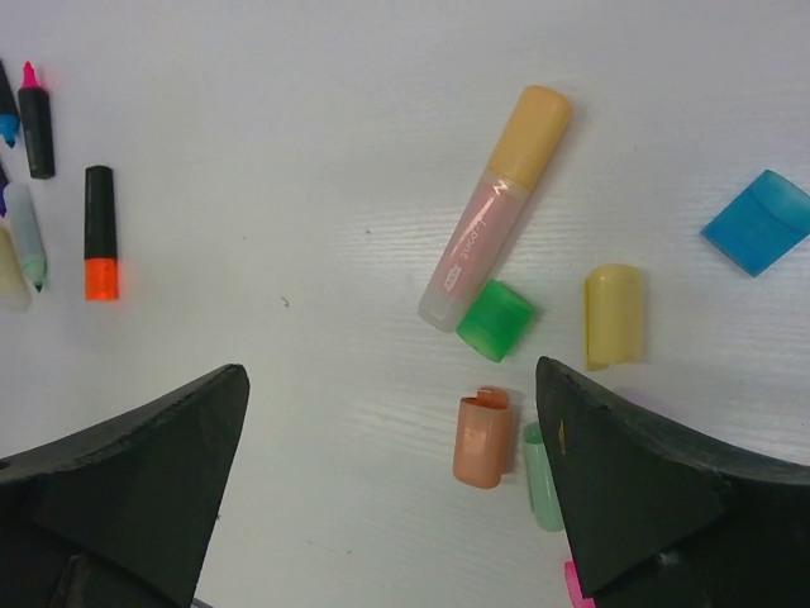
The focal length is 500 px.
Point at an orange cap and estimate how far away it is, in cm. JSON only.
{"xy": [100, 279], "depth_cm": 38.1}
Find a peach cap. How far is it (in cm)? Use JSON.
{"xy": [530, 132], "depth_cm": 21.0}
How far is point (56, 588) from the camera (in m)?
0.070
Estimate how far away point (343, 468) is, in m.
0.291
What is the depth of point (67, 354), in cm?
43.6
